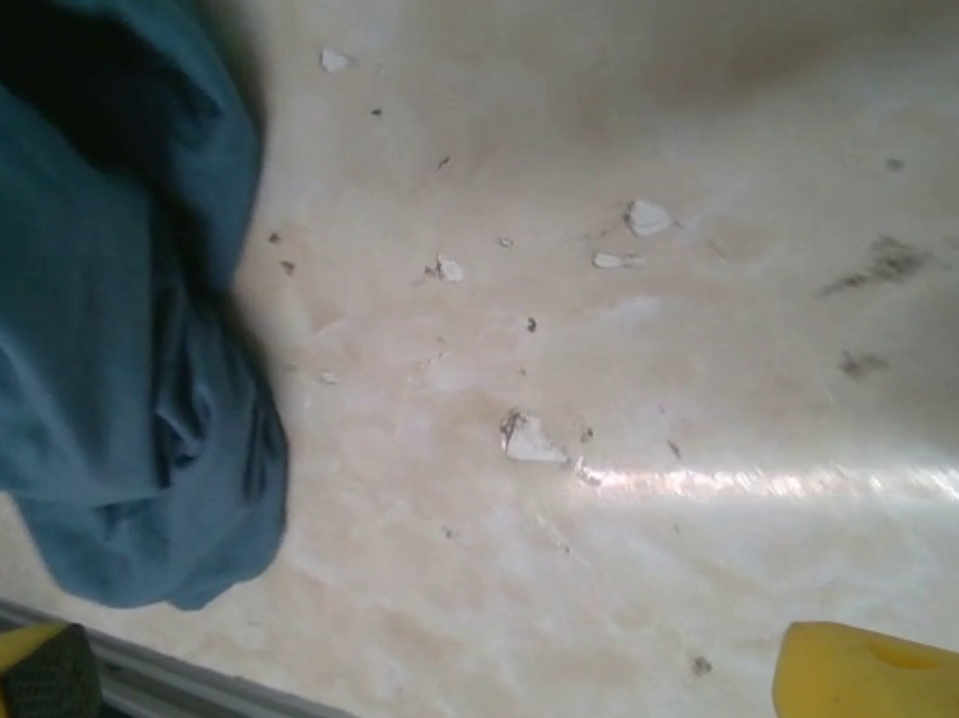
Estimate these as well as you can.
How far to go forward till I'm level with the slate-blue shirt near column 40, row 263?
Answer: 3.3 inches
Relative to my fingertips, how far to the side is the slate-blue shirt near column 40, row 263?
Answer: left by 3.3 inches
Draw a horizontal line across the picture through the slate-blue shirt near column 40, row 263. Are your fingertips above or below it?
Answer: below
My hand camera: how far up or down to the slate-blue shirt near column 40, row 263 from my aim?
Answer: up by 1.1 inches
